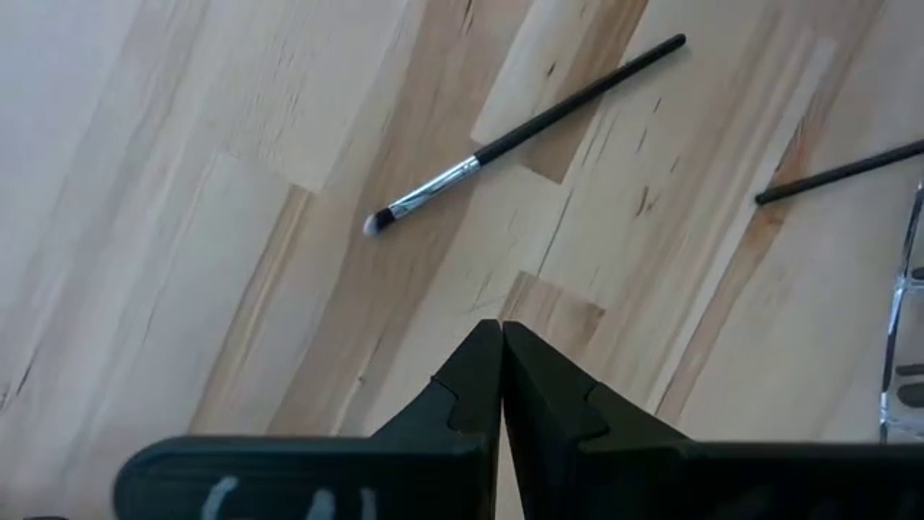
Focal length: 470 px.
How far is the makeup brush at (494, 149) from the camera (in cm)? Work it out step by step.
Actual span ≈ 15.7 cm
Edges: (363, 231), (682, 35)
Apparent span = sqrt((682 - 363)^2 + (231 - 35)^2) = 374 px
Depth = focal length * actual span / apparent span = 470 * 15.7 / 374 = 19.7 cm
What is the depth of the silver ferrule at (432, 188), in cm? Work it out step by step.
Actual span ≈ 4.1 cm
Edges: (391, 213), (477, 162)
Apparent span = sqrt((477 - 391)^2 + (213 - 162)^2) = 100 px
Depth = focal length * actual span / apparent span = 470 * 4.1 / 100 = 19.3 cm
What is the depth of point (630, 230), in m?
0.206
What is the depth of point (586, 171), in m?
0.200
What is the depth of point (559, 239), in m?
0.202
